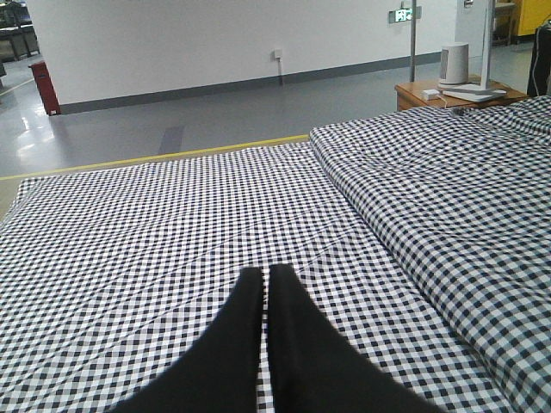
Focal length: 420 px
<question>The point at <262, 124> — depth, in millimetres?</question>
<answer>Approximately 3556 mm</answer>
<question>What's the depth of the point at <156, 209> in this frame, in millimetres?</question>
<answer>Approximately 1195 mm</answer>
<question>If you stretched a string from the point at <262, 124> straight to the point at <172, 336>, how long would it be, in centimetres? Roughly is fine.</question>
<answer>Approximately 293 cm</answer>
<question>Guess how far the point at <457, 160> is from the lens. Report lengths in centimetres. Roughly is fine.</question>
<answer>Approximately 106 cm</answer>
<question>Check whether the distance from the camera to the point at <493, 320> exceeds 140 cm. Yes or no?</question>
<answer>No</answer>
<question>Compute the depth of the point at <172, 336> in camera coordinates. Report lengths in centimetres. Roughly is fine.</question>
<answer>Approximately 74 cm</answer>
